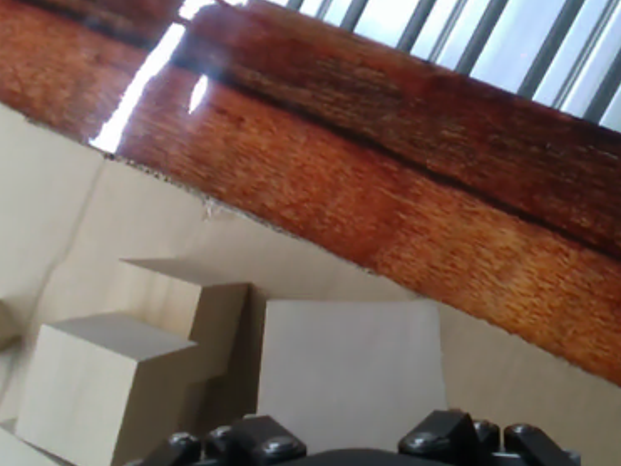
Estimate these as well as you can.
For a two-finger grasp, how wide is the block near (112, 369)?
8.3cm

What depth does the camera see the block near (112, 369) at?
37.0cm

